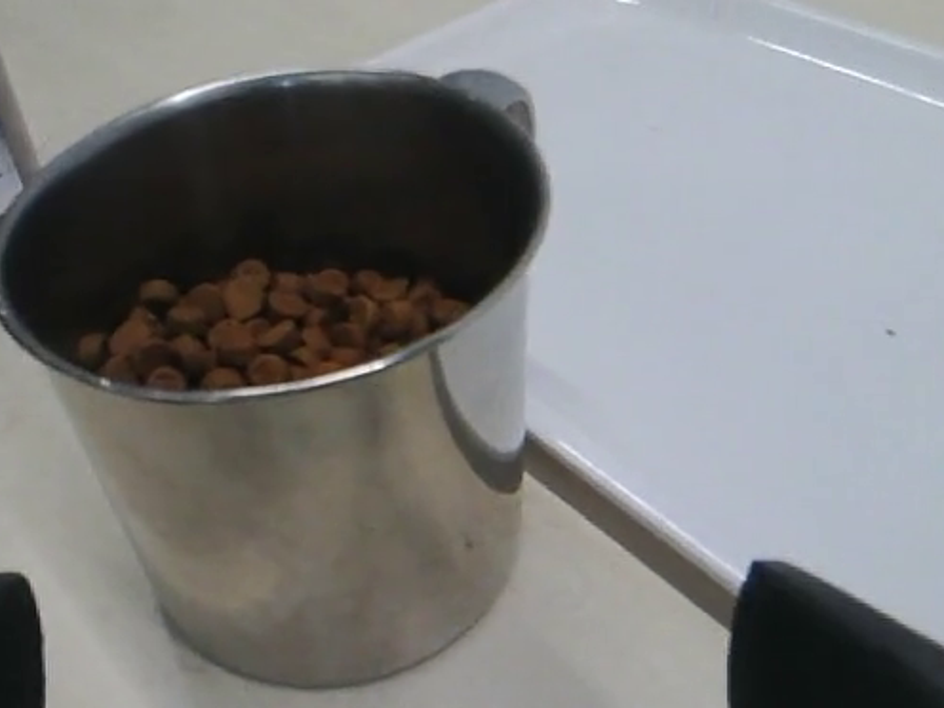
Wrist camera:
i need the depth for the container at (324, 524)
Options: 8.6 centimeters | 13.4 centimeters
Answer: 13.4 centimeters
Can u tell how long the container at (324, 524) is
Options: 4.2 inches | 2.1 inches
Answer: 4.2 inches
